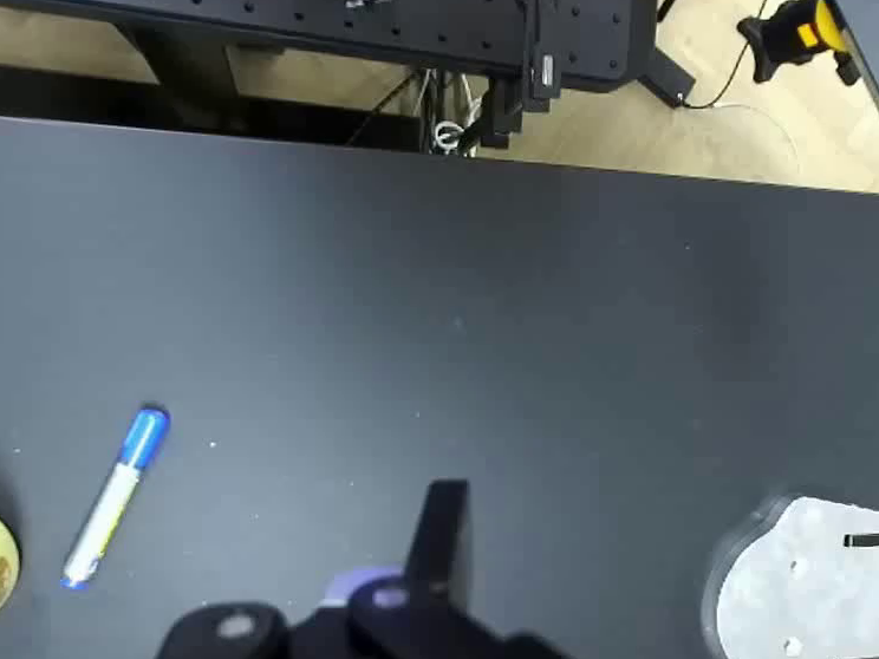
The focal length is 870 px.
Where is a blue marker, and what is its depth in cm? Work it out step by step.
Location: (150, 423)
Opposite edges: (72, 588), (157, 409)
Size in the image = √((157 - 72)² + (588 - 409)²) = 198 px
Actual size ≈ 13.3 cm
Distance from the camera = focal length × actual size / size in the image = 870 × 13.3 / 198 = 58.4 cm
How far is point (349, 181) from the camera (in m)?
0.609
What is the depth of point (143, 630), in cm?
60.8
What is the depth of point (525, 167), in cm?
64.4
